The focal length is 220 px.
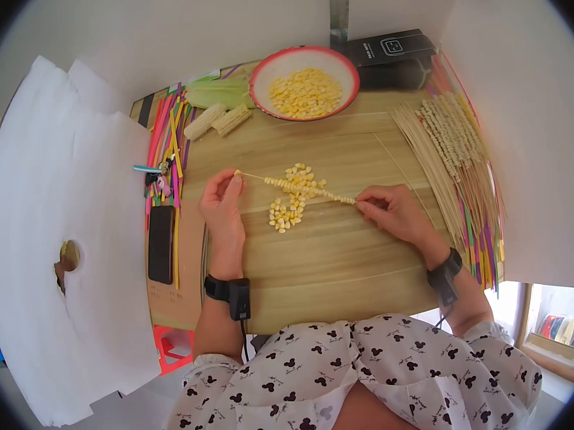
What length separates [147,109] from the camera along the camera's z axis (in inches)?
18.80

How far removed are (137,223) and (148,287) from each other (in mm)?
143

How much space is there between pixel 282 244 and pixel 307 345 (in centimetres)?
17.8

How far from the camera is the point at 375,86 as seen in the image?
38.7cm

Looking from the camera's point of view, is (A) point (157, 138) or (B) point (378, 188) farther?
(A) point (157, 138)

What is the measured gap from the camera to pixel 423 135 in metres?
0.36

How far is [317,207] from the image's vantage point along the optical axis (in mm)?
377

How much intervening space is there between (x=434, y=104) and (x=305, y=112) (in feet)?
0.94

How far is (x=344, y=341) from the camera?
10.34 inches

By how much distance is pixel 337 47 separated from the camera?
0.39 metres

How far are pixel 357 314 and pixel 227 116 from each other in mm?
444

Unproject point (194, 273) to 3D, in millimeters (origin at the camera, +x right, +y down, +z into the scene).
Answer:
(-175, 110, 379)

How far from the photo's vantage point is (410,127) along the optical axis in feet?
1.20

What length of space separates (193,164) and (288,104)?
23.3 centimetres

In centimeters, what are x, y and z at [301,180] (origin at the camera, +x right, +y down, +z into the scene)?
(2.5, -6.1, 38.4)

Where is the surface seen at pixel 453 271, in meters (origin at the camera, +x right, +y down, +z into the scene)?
(0.263, 0.091, 0.267)

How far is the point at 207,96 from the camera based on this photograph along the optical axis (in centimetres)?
42.2

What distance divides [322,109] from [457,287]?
0.40 metres

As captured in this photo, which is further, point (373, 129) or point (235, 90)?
point (235, 90)

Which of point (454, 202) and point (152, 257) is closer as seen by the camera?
point (454, 202)

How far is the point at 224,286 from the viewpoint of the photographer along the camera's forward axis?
0.32 meters
